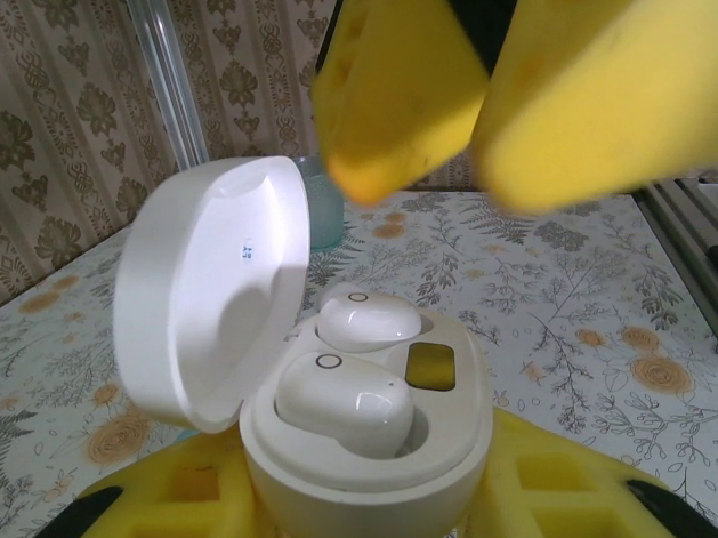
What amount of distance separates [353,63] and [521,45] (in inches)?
1.85

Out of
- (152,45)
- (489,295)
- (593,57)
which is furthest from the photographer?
(152,45)

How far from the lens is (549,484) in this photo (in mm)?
67

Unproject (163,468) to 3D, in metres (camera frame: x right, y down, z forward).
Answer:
(-0.029, 0.029, 0.065)

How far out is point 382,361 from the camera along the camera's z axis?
80 mm

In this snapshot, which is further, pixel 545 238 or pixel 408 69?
pixel 545 238

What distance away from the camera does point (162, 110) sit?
2.442 feet

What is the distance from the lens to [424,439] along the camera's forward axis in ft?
0.206

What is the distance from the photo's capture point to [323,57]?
11.6 centimetres

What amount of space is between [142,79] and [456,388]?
79.3 cm

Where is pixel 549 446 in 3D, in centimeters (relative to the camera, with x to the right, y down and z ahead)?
(3.0, 2.8, 6.9)

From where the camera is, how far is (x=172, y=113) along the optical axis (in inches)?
29.59

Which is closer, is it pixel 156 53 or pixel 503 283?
pixel 503 283

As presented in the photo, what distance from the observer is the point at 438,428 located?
0.062 meters

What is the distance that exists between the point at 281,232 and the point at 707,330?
0.403 m

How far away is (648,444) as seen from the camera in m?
0.275

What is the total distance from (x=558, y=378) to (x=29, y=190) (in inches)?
24.30

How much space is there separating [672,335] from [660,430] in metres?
0.107

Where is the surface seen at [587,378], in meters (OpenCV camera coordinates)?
(0.170, 0.081, 0.326)

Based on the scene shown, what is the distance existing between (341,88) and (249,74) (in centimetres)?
68.1

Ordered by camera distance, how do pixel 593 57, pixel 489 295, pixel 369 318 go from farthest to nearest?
pixel 489 295 → pixel 369 318 → pixel 593 57

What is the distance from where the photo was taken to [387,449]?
2.40 inches
